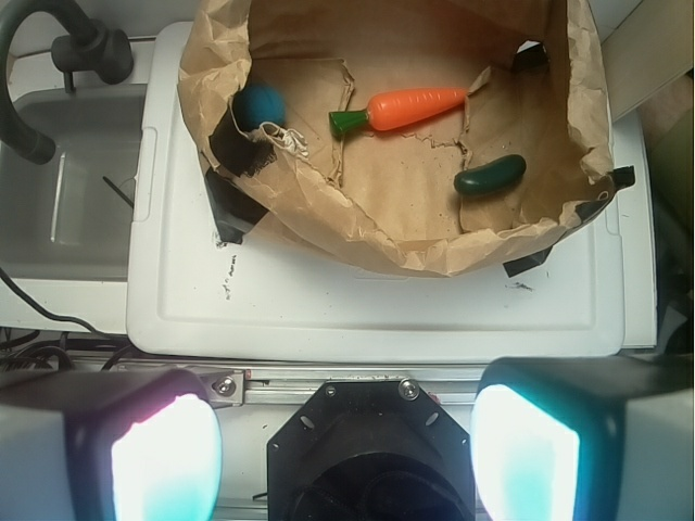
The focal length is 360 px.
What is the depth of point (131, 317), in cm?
27.8
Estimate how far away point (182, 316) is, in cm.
27.9
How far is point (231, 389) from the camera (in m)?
0.264
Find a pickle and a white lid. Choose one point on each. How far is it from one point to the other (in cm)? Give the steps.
Pickle: pixel (491, 176), depth ≈ 25.8 cm
White lid: pixel (358, 304), depth ≈ 27.6 cm
Difference in the image plane ≈ 13.5 cm
Depth difference = 27.6 − 25.8 = 1.8 cm
Total distance = √(difference in the image plane² + depth difference²) = √(13.5² + 1.8²) = 13.6 cm
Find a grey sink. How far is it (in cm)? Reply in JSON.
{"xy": [65, 207], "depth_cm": 34.7}
